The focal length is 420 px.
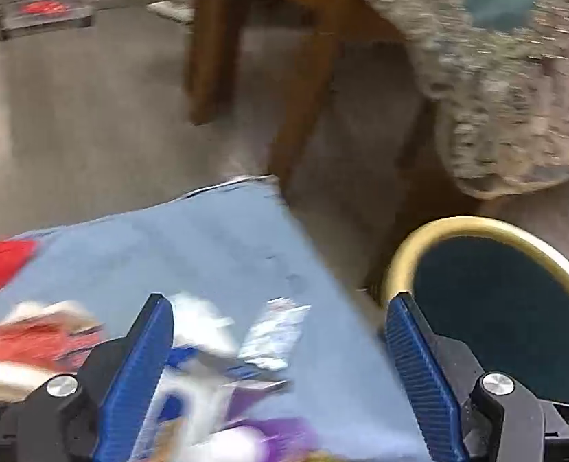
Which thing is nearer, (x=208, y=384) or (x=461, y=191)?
(x=208, y=384)

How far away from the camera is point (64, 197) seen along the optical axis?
2.245 feet

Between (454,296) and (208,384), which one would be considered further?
(454,296)

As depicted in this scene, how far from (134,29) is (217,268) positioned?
48.60 inches

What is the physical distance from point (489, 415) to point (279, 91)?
1.110 meters

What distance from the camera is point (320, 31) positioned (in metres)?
0.547

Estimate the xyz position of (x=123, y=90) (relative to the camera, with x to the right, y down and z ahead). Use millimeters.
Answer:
(-404, -345, 960)

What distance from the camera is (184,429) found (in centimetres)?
18.0

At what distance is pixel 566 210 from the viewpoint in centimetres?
99.9

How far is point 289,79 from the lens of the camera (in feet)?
3.822

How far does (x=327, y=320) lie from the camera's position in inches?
13.13

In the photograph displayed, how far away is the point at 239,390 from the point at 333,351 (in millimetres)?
134

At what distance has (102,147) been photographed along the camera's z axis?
797mm

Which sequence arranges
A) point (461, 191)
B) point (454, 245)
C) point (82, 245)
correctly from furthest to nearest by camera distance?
point (461, 191)
point (454, 245)
point (82, 245)

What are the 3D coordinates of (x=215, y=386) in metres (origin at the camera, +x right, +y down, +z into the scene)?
(-0.033, 0.075, 0.192)

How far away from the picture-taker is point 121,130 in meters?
0.848

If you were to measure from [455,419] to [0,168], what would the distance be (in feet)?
2.863
